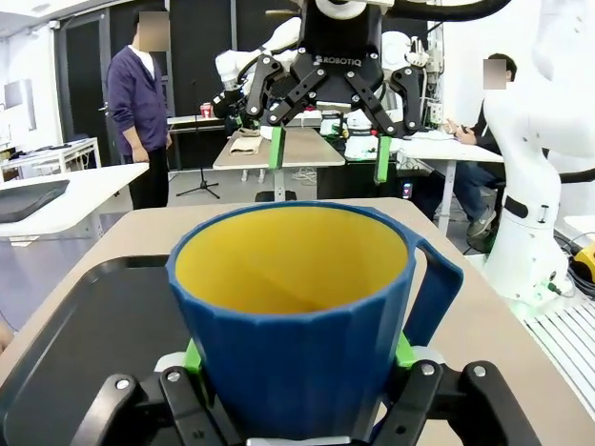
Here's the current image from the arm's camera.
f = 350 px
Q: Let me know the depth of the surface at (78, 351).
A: ~294 millimeters
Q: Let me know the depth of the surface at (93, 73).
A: ~4058 millimeters
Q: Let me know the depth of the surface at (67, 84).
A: ~4038 millimeters
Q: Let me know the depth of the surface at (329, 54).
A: ~279 millimeters
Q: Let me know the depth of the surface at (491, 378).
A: ~86 millimeters
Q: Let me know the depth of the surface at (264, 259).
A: ~140 millimeters
